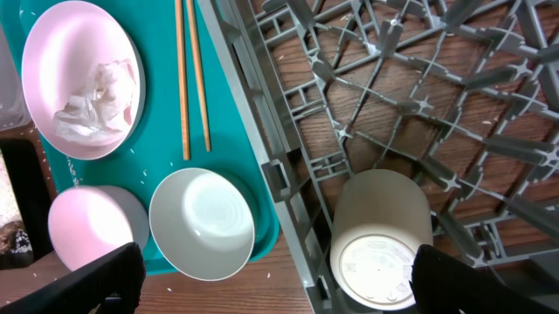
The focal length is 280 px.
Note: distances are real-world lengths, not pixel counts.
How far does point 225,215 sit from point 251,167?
65mm

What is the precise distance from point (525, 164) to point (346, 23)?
195 millimetres

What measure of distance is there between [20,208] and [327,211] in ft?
1.33

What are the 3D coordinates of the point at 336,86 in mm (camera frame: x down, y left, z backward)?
(-66, -57, -271)

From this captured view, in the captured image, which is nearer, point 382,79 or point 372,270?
point 372,270

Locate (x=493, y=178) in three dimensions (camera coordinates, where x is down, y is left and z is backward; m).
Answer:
(0.020, -0.188, -0.245)

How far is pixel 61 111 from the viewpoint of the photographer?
0.37m

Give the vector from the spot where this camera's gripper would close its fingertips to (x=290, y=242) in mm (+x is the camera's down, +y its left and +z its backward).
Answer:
(26, -10, -104)

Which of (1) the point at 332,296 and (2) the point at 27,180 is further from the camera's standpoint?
(2) the point at 27,180

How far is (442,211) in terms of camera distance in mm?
258

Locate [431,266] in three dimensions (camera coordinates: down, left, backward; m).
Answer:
(0.033, -0.046, -0.084)

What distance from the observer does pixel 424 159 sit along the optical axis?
0.25 meters

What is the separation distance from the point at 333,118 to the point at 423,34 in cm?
10.1

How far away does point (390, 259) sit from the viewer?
15.6 cm

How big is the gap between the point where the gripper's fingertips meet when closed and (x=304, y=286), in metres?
0.12

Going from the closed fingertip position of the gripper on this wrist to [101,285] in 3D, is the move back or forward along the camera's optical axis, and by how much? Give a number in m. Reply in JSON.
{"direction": "back", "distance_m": 0.021}

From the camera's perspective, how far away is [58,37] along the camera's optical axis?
35.2cm

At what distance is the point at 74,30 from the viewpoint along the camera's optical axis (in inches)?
13.60

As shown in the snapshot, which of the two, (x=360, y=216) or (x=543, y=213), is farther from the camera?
(x=543, y=213)

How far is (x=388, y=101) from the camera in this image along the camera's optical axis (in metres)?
0.25

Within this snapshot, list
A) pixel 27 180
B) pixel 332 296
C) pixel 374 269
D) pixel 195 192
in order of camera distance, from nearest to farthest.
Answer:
pixel 374 269, pixel 332 296, pixel 195 192, pixel 27 180

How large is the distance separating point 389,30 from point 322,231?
0.17 metres

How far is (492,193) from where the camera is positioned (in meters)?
0.24

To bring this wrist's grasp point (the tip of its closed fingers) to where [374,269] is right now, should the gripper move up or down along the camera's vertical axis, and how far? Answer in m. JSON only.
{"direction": "down", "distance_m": 0.030}

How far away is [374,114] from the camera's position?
264 millimetres

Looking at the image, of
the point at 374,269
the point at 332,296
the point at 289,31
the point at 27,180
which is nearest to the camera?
the point at 374,269

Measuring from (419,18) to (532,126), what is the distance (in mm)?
128
